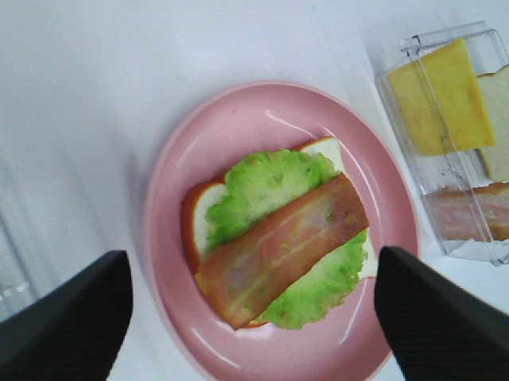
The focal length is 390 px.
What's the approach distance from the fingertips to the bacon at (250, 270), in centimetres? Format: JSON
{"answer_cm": 9.5}
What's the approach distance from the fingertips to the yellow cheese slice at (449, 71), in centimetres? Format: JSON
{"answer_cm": 20.1}
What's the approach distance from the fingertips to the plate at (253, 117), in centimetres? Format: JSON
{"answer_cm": 17.4}
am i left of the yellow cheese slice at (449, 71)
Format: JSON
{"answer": true}
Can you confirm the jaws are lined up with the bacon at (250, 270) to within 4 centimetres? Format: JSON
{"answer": false}
